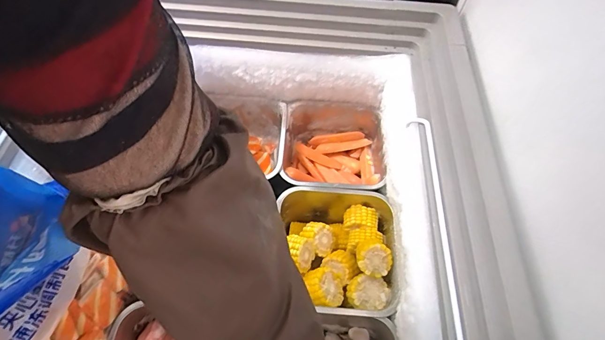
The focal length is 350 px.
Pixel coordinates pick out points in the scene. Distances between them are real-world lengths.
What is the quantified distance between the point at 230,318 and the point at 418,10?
47.2cm

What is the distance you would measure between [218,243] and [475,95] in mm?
325

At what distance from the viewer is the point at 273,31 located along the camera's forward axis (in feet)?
1.742

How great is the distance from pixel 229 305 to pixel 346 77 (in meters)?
0.404

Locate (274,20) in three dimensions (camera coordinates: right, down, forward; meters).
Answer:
(-0.042, -0.224, 0.528)

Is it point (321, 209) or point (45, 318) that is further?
point (321, 209)

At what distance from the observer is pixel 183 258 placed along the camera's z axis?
20.6 cm

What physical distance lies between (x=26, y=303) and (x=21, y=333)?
3.2 cm

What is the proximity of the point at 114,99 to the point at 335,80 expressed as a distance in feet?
1.411

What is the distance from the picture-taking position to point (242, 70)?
55.6 centimetres

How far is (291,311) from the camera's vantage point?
0.273 meters

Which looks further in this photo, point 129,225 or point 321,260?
point 321,260

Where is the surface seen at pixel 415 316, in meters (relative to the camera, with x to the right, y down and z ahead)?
(0.117, 0.152, 0.365)

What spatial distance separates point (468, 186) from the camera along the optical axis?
370 millimetres

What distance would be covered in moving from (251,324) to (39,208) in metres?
0.336

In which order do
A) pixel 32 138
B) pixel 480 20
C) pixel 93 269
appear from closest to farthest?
pixel 32 138
pixel 93 269
pixel 480 20

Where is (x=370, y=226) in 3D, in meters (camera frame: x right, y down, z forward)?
(0.099, 0.082, 0.511)

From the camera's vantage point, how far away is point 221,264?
21.8cm

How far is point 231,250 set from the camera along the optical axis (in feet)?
0.711

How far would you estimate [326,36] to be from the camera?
1.726 ft

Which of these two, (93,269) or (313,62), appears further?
(313,62)

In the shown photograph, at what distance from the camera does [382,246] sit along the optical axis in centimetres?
45.9

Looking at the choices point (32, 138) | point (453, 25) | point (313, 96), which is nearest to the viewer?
point (32, 138)
